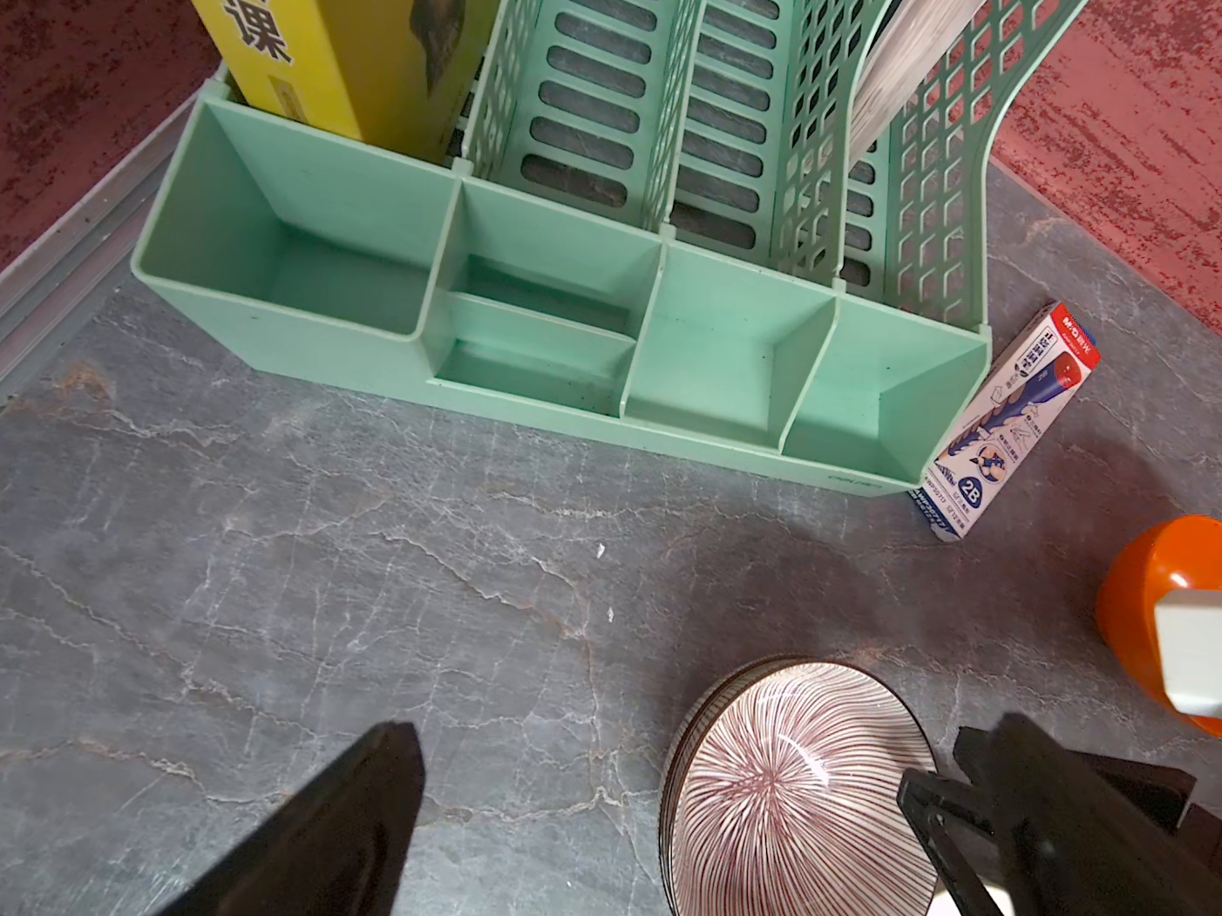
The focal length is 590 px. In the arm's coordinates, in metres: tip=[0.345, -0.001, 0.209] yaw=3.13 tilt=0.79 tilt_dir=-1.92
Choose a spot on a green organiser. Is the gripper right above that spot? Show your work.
Green organiser: at (650, 277)
Going straight down, the gripper lands at: (566, 642)
Gap right in the picture ≈ 0.018 m
Gap up in the picture ≈ 0.140 m
Picture right, in the arm's axes = (cos(yaw), sin(yaw)) = (cos(3.13), sin(3.13)) = (-1.000, 0.012)
Picture up, in the arm's axes = (-sin(yaw), cos(yaw)) = (-0.012, -1.000)
Move = gap right × picture right + gap up × picture up = 0.018 × (-1.000, 0.012) + 0.140 × (-0.012, -1.000) = (-0.020, -0.140) m
Target = tip + move = (0.345, -0.001) + (-0.020, -0.140) = (0.325, -0.141) m
Length of the move = √((-0.020)² + (-0.140)²) = 0.141 m
Lined up (within 0.02 m)? 0.141 ≥ 0.02, so no
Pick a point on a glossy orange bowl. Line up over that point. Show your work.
Glossy orange bowl: at (1191, 553)
Going straight down, the gripper lands at: (566, 642)
Gap right in the picture ≈ 0.369 m
Gap up in the picture ≈ 0.040 m
Picture right, in the arm's axes = (cos(yaw), sin(yaw)) = (cos(3.13), sin(3.13)) = (-1.000, 0.012)
Picture up, in the arm's axes = (-sin(yaw), cos(yaw)) = (-0.012, -1.000)
Move = gap right × picture right + gap up × picture up = 0.369 × (-1.000, 0.012) + 0.040 × (-0.012, -1.000) = (-0.369, -0.036) m
Target = tip + move = (0.345, -0.001) + (-0.369, -0.036) = (-0.024, -0.037) m
Length of the move = √((-0.369)² + (-0.036)²) = 0.371 m
Lined up to begin with (within 0.02 m)? 0.371 ≥ 0.02, so no
